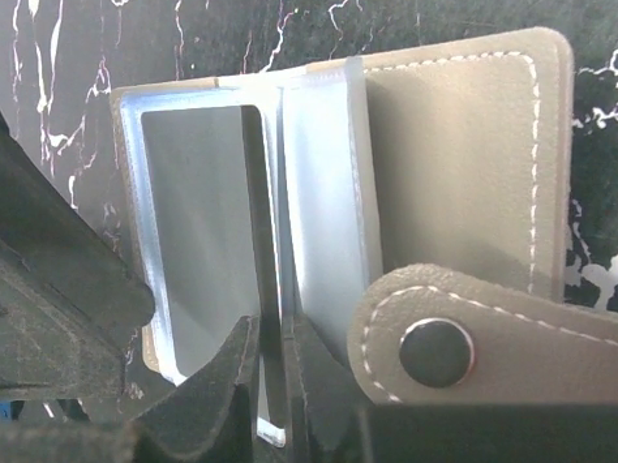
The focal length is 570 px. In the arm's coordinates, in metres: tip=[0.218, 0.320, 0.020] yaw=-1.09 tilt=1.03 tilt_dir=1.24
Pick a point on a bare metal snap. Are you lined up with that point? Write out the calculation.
Bare metal snap: at (436, 352)
Where the gripper would land if lowered vertically: (274, 326)
Gap right in the picture ≈ 0.058 m
Gap up in the picture ≈ 0.014 m, after correcting for the viewing angle (in raw pixels, the point is below the landing spot)
Picture right, in the arm's axes = (cos(yaw), sin(yaw)) = (cos(-1.09), sin(-1.09)) = (0.462, -0.887)
Picture up, in the arm's axes = (-sin(yaw), cos(yaw)) = (0.887, 0.462)
Move = gap right · picture right + gap up · picture up = 0.058 · (0.462, -0.887) + 0.014 · (0.887, 0.462) = (0.039, -0.045) m
Target = tip + move = (0.218, 0.320) + (0.039, -0.045) = (0.257, 0.275) m
Distance to move = √(0.039² + (-0.045)²) = 0.060 m
Lined up (within 0.02 m)? 0.060 ≥ 0.02, so no
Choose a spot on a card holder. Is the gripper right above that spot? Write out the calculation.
Card holder: at (456, 185)
Where the gripper would land if lowered vertically: (274, 326)
Gap right in the picture ≈ 0.048 m
Gap up in the picture ≈ 0.040 m
Picture right, in the arm's axes = (cos(yaw), sin(yaw)) = (cos(-1.09), sin(-1.09)) = (0.462, -0.887)
Picture up, in the arm's axes = (-sin(yaw), cos(yaw)) = (0.887, 0.462)
Move = gap right · picture right + gap up · picture up = 0.048 · (0.462, -0.887) + 0.040 · (0.887, 0.462) = (0.058, -0.024) m
Target = tip + move = (0.218, 0.320) + (0.058, -0.024) = (0.276, 0.296) m
Distance to move = √(0.058² + (-0.024)²) = 0.063 m
Lined up (within 0.02 m)? 0.063 ≥ 0.02, so no
